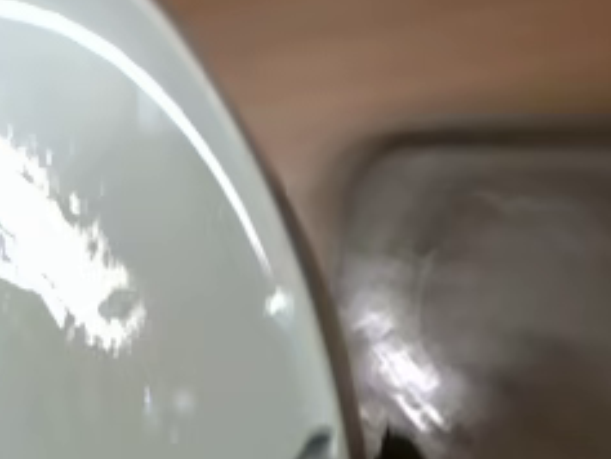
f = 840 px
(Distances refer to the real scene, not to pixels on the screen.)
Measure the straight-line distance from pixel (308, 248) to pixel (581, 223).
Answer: 14.8 centimetres
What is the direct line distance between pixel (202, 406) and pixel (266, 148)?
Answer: 36.7 centimetres
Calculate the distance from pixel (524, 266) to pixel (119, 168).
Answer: 28.9 centimetres
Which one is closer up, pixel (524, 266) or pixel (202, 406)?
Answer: pixel (202, 406)
